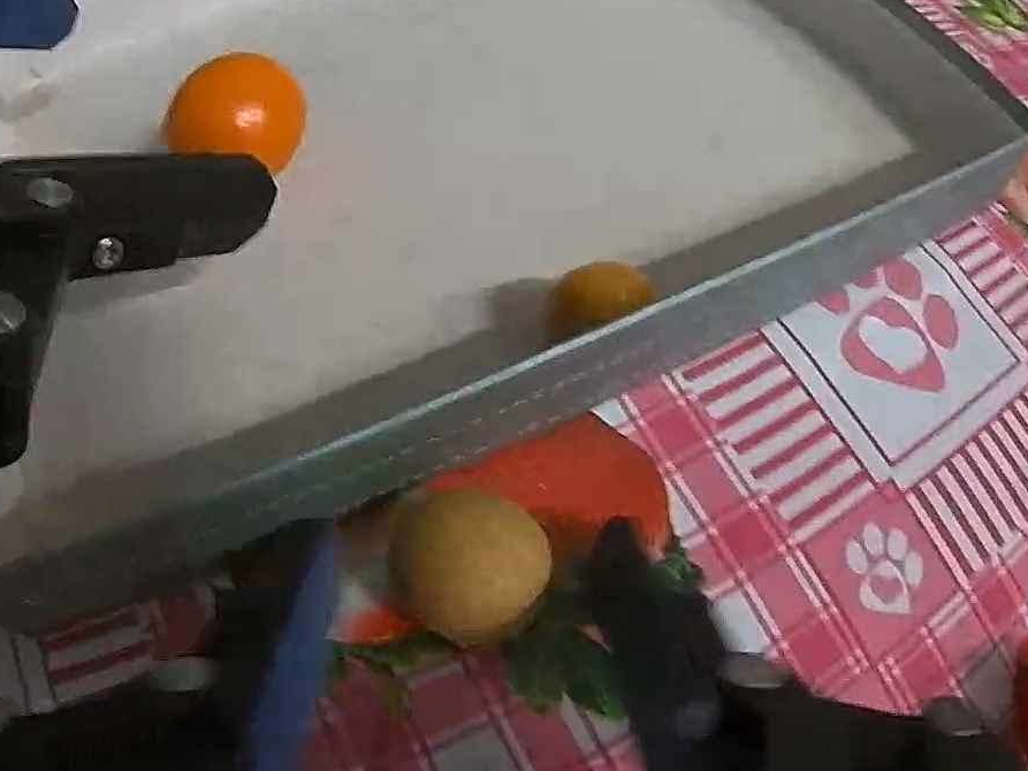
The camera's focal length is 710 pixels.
**To place a cup beside the tan round fruit near (471, 563) on the side away from the smaller orange near (241, 101), should it go left or right of the tan round fruit near (471, 563) in the image?
(A) left
(B) right**
(B)

**If the gripper were lined up over the tan round fruit near (471, 563) but meant to reach the smaller orange near (241, 101), which way should it shift in the image, left or right?
(A) right
(B) left**
(B)

